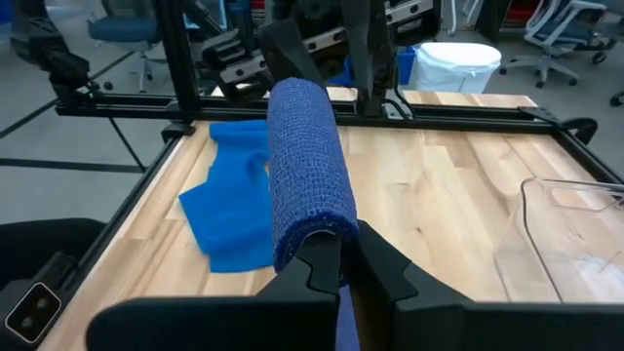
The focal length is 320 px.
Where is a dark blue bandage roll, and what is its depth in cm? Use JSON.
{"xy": [313, 200], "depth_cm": 9.4}
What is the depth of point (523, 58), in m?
3.089
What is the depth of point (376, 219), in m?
0.436
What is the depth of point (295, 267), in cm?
6.9
